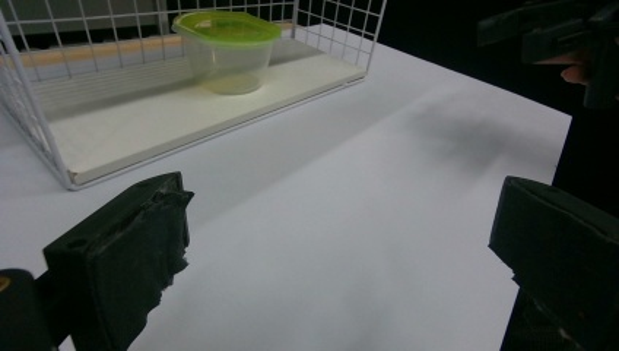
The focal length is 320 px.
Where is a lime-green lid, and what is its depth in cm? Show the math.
Position in the image: (222, 27)
Endpoints: (172, 25), (279, 30)
Apparent size = sqrt((279 - 172)**2 + (30 - 25)**2) = 107 px
Actual size ~ 10.8 cm
Distance = focal length * actual size / apparent size = 320 * 10.8 / 107 = 32.3 cm
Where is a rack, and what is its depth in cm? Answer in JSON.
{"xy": [108, 107], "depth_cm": 28.7}
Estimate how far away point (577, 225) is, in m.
0.067
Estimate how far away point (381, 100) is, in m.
0.431
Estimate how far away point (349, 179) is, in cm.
28.5
